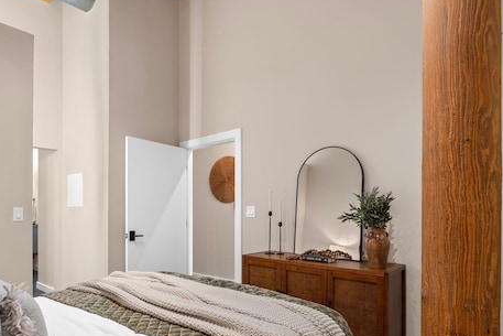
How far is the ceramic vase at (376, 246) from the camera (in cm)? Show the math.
Opposite edges: (378, 228), (378, 268)
True size ≈ 28.4 cm
Size in pixels = 268 − 228 = 40 px
Focal length ≈ 330 px
Distance from the camera = focal length × true size ÷ size in pixels = 330 × 28.4 ÷ 40 = 234.3 cm
